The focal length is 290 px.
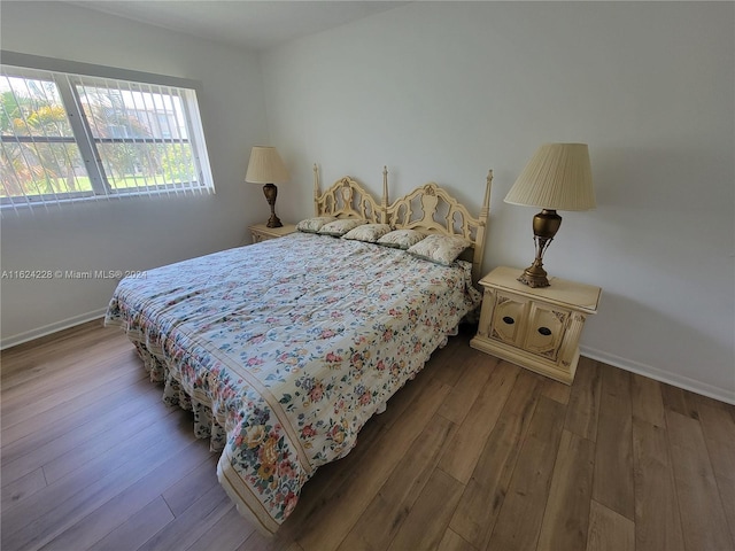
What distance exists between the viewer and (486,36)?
1874 mm

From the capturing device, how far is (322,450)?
1133 millimetres

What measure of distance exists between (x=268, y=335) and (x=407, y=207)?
171 cm

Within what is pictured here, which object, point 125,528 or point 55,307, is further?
point 55,307

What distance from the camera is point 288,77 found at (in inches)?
117

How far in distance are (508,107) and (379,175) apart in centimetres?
112

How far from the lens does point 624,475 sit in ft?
4.14

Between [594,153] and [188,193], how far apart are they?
10.9 feet

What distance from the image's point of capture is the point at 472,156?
2129mm

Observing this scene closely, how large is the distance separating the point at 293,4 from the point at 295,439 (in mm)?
2766

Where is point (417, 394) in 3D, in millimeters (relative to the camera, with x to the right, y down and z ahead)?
(294, 700, 1703)

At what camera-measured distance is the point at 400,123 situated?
239cm

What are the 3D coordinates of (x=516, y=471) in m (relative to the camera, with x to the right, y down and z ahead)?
(0.66, 0.87, 1.29)

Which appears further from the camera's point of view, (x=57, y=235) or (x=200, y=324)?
(x=57, y=235)

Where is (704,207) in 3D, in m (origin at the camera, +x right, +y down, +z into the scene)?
(1.76, -0.36, 1.51)

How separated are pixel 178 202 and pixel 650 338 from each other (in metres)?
3.90

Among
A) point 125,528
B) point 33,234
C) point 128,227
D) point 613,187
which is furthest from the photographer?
point 128,227

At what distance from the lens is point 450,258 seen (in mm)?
2043

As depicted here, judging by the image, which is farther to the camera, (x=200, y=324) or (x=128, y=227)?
(x=128, y=227)

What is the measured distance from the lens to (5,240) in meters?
2.02

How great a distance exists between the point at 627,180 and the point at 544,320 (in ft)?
3.03

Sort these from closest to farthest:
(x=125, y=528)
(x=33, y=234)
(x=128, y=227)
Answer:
1. (x=125, y=528)
2. (x=33, y=234)
3. (x=128, y=227)

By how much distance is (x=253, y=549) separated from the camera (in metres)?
1.03
